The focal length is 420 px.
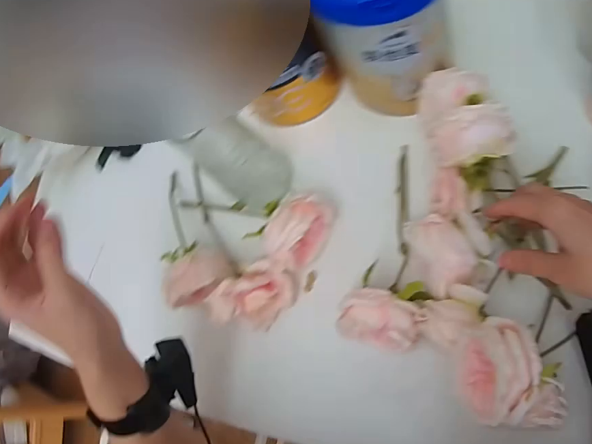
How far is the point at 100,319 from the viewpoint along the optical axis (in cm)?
26.9

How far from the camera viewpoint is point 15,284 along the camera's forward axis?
247mm

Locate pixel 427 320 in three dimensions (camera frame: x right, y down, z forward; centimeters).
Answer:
(11.0, 8.1, 33.2)

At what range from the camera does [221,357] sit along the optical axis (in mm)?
450

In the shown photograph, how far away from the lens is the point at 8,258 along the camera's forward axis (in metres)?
0.26

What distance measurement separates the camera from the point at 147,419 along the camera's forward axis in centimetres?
30.7

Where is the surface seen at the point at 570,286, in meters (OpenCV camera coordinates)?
(0.200, 0.043, 0.256)

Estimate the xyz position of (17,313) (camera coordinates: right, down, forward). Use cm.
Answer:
(-19.2, 5.7, 23.5)

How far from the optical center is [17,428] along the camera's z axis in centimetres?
105.4

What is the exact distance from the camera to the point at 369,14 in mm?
309

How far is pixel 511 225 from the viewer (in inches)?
13.88

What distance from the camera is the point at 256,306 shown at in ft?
1.34
